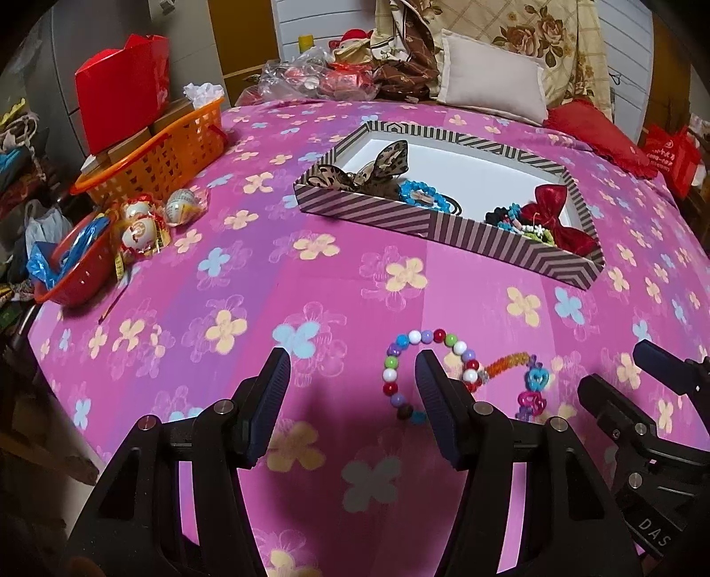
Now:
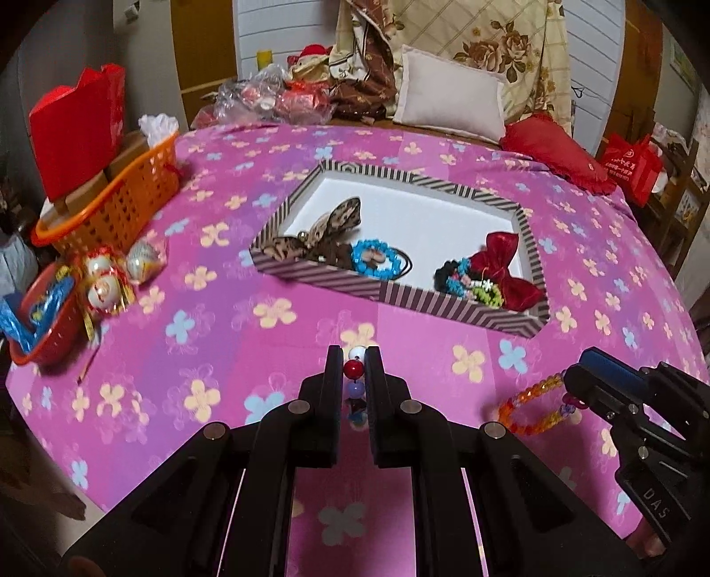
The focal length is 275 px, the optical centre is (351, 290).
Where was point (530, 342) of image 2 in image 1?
[586, 295]
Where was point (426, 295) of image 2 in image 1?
[478, 227]
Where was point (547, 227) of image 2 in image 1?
[593, 196]
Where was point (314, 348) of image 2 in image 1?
[358, 279]
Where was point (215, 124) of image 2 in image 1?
[260, 103]
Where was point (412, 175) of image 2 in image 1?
[457, 135]
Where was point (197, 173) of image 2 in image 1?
[242, 139]
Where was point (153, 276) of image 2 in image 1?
[192, 220]
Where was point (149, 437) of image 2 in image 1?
[161, 370]
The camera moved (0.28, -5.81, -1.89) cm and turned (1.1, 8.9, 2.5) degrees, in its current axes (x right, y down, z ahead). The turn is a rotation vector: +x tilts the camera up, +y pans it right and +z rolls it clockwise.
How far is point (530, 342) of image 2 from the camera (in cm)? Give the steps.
Match in image 1: (586, 295)
Lens distortion: too large to triangulate
Depth by eye ≈ 25.1 cm
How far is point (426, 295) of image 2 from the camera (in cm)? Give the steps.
Match in image 1: (478, 227)
Lens distortion: too large to triangulate
Depth by eye ≈ 25.0 cm
